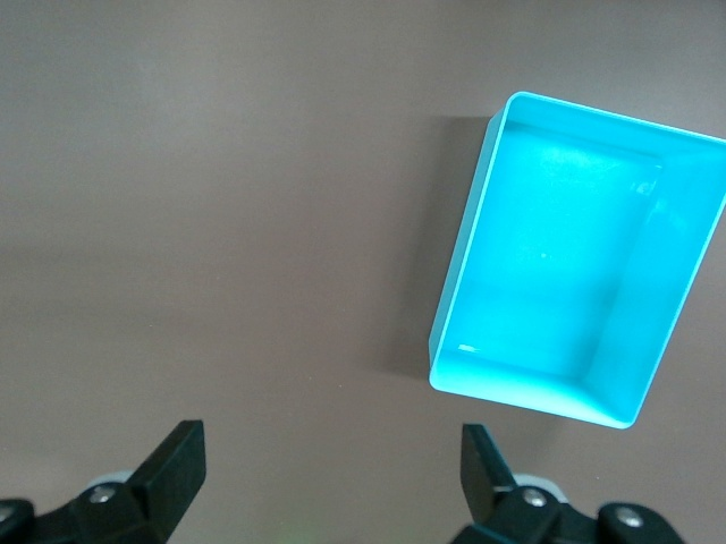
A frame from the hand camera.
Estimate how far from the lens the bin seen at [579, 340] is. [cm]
Depth: 57.4 cm.

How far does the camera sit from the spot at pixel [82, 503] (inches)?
Somewhere near 4.0 in.

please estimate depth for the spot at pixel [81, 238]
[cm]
Somewhere near 56.1 cm.

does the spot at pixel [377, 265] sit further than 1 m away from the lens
nope

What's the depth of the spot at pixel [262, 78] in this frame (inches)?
20.2 in from the camera.

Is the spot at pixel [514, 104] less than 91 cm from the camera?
yep

